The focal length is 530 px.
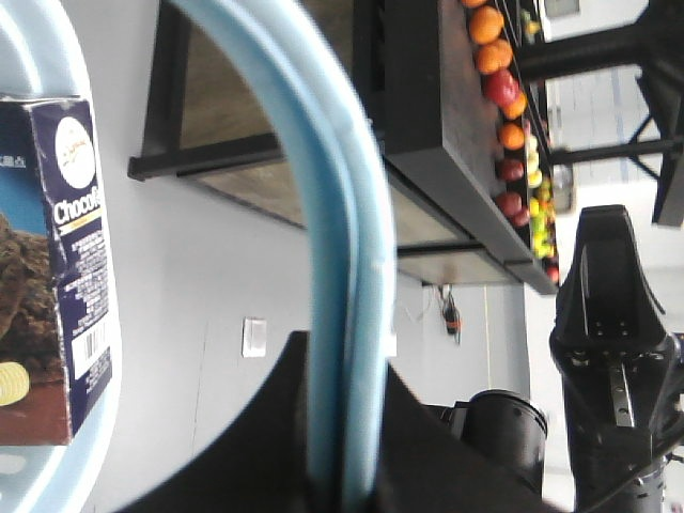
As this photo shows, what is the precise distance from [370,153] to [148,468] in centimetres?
135.2

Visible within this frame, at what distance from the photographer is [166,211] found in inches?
52.49

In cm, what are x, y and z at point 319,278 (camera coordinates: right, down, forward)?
(-0.2, 0.7, 7.6)

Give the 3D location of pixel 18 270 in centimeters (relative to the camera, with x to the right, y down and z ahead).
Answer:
(-10.7, 1.3, 18.2)

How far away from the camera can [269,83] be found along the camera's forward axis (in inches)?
2.77

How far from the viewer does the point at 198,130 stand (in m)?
1.239

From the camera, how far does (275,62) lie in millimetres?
69

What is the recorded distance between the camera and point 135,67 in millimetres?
1280

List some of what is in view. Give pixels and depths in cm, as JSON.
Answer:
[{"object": "dark fruit shelf", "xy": [462, 118], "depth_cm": 131.3}, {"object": "handle", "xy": [342, 267], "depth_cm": 7.5}]

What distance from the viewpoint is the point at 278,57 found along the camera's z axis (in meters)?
0.069

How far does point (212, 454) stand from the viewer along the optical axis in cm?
7.1

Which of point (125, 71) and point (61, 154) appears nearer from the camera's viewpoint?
point (61, 154)

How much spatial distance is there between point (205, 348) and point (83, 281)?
1.290 meters

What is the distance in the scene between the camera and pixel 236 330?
155.0cm

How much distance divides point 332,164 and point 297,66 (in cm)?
1.4

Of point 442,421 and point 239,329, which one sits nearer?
point 442,421

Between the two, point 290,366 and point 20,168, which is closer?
point 290,366

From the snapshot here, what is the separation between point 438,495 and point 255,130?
3.683 ft
